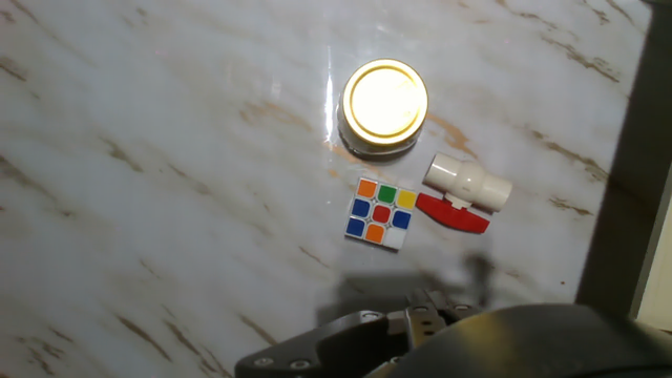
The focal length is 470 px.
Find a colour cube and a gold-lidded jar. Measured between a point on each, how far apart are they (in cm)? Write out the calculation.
Colour cube: at (383, 203), depth ≈ 42.8 cm
Gold-lidded jar: at (383, 99), depth ≈ 39.3 cm
Offset in the image plane ≈ 8.7 cm
Depth offset = 42.8 - 39.3 = 3.5 cm
Total distance = sqrt(offset in the image plane^2 + depth offset^2) = sqrt(8.7^2 + 3.5^2) = 9.4 cm
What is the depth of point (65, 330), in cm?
49.1
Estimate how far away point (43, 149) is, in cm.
48.6
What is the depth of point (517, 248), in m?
0.48
